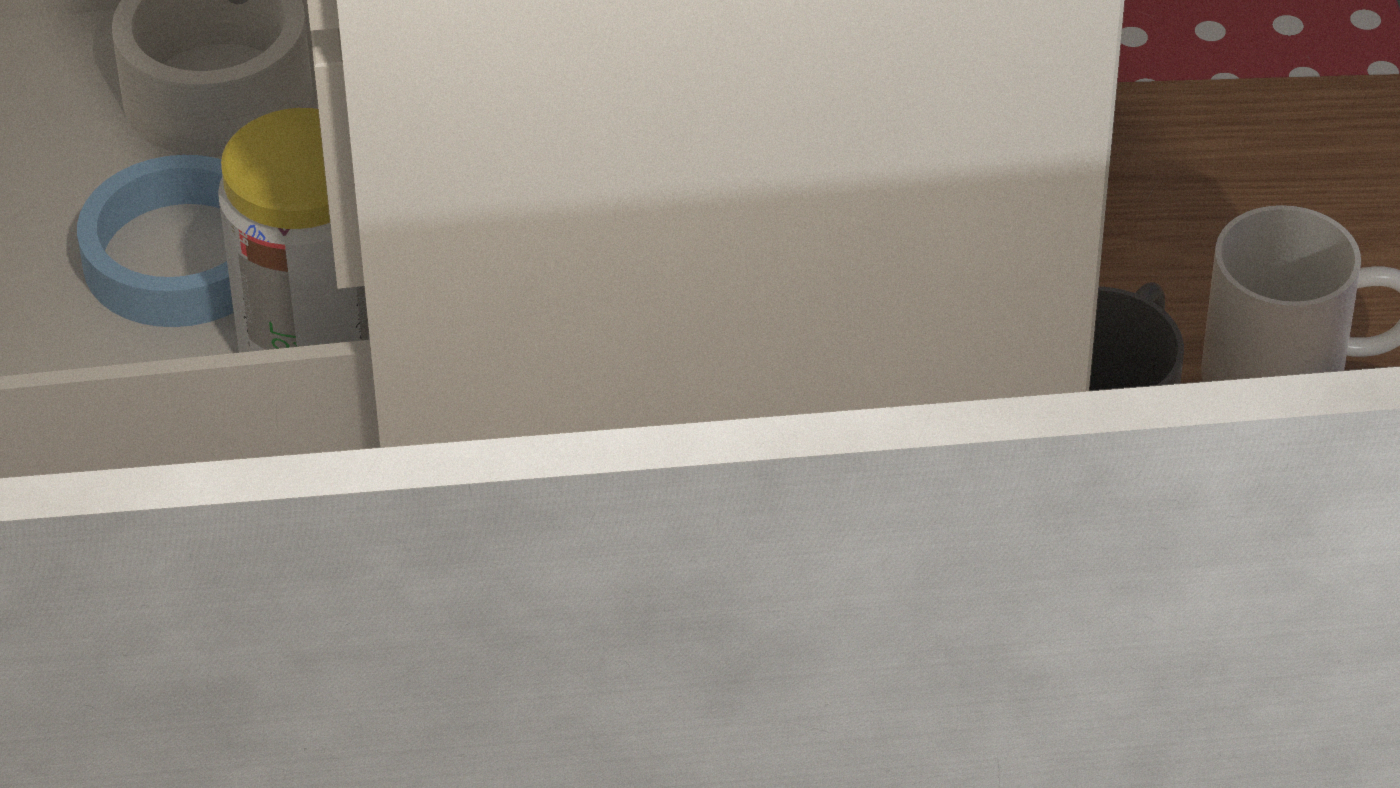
Compared with the mug at pixel column 1287, row 297, is the point at column 364, row 18 farther from the camera?
1: Yes
2: No
2
Compared with the point at column 415, row 203, is the point at column 303, row 98 farther from the camera?
1: No
2: Yes
2
What depth would a depth sensor at the camera report for the point at column 811, row 319?
1: 238 cm
2: 168 cm
2
